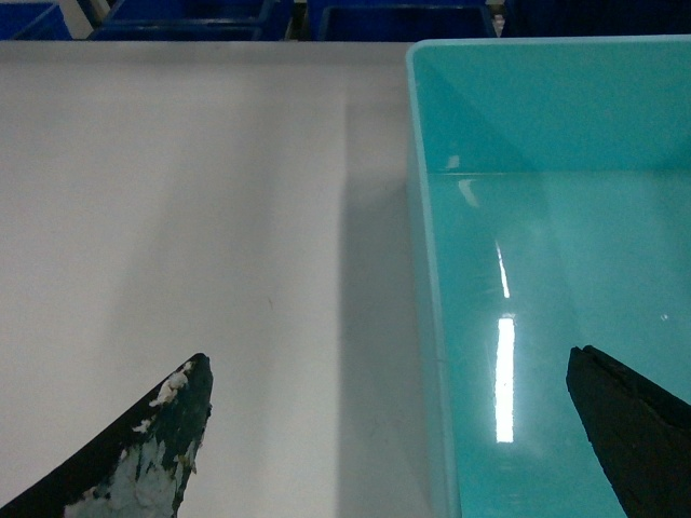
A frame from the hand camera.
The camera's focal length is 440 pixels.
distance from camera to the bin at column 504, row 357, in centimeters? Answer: around 24.7cm
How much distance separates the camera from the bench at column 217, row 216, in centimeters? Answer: around 30.2cm
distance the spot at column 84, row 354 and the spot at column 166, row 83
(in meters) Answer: around 0.244m
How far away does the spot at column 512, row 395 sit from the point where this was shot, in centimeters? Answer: around 23.7cm
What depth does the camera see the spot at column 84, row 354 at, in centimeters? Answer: around 25.3cm
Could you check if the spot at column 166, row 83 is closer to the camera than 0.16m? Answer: nope
